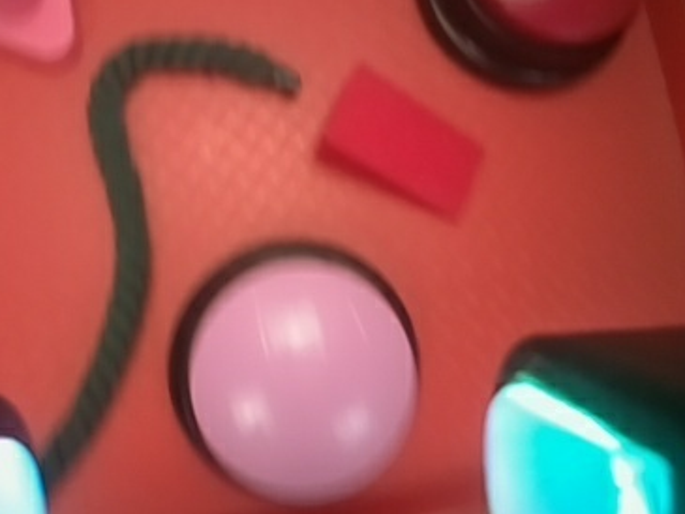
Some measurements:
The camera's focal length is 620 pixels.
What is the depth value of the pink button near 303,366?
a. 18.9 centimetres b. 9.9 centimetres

a. 18.9 centimetres

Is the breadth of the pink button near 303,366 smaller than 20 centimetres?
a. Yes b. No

a. Yes

